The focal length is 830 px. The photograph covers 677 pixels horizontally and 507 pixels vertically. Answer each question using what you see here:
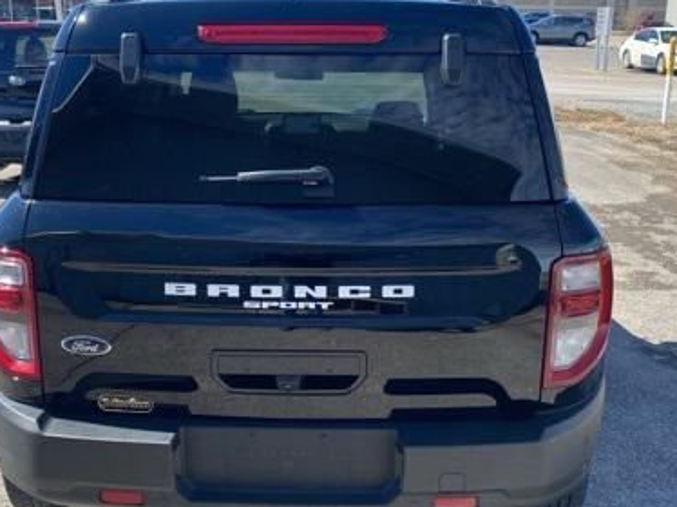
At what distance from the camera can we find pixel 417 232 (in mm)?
2352

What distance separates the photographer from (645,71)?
3279cm

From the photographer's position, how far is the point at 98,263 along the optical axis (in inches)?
91.8

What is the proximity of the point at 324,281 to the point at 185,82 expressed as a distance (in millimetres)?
740

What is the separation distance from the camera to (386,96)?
99.4 inches

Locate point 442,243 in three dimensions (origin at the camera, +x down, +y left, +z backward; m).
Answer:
(-0.03, -0.29, -2.35)

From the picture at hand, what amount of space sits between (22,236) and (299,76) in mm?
944

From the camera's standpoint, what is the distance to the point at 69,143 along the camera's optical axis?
243cm

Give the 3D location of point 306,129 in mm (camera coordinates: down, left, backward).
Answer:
(-372, 96, -2488)

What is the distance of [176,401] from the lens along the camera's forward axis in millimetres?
2409

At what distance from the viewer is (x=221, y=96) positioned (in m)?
2.48

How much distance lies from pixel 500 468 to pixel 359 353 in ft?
1.71

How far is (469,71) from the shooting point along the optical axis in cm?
252

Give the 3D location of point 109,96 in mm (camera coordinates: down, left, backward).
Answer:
(-469, 686, -2451)

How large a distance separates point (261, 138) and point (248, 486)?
1.02 m

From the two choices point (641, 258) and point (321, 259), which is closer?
point (321, 259)

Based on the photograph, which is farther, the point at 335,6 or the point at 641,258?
the point at 641,258

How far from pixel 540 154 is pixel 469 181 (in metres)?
0.23

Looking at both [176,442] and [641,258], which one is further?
[641,258]

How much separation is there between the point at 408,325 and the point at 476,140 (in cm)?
59

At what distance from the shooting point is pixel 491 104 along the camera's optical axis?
251cm
